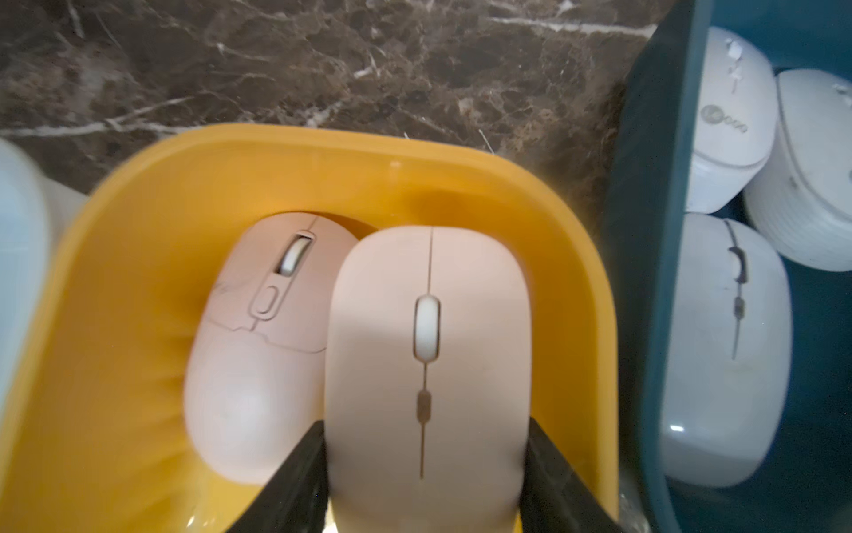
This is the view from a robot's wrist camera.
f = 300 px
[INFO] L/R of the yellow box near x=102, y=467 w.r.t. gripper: Left
